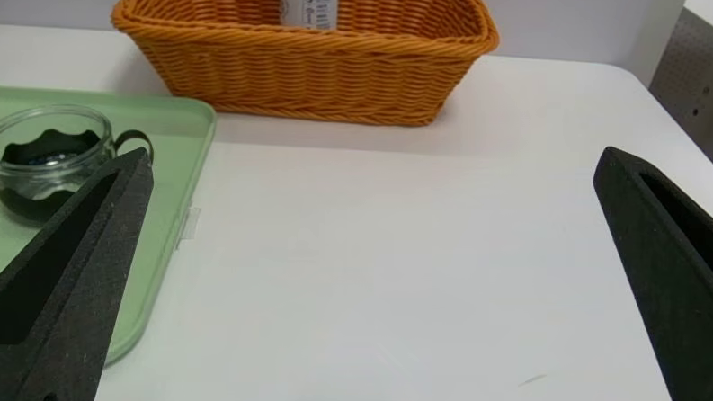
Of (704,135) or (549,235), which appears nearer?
(549,235)

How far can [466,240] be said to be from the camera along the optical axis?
15.36 inches

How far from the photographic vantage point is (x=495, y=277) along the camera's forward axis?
36.5cm

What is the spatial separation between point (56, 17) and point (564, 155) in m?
0.53

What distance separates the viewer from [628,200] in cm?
11.1

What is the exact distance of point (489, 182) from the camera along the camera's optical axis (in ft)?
1.46

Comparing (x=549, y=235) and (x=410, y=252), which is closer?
(x=410, y=252)

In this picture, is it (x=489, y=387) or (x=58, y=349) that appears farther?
(x=489, y=387)

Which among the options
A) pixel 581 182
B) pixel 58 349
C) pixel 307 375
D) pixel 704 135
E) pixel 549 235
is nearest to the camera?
pixel 58 349

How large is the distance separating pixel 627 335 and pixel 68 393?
327 mm

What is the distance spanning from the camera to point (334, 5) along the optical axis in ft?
1.58

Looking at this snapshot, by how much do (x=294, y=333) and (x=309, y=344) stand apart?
1.1 centimetres

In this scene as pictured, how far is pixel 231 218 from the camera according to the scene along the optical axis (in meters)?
0.39

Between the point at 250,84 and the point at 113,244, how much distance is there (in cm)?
38.6

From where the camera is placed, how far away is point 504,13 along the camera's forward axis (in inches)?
23.92

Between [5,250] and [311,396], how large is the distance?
0.21m

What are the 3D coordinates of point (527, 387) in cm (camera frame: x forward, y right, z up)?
(30.3, 8.6, -9.5)

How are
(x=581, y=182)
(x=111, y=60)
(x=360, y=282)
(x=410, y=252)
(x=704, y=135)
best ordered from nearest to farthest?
(x=360, y=282)
(x=410, y=252)
(x=581, y=182)
(x=111, y=60)
(x=704, y=135)

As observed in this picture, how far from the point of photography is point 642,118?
54.8 centimetres

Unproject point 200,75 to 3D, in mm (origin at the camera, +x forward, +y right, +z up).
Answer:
(458, -125, 100)

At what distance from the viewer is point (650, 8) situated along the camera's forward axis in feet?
2.00

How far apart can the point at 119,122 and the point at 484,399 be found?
346 millimetres

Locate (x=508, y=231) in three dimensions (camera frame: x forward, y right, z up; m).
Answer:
(0.401, 0.102, -0.021)
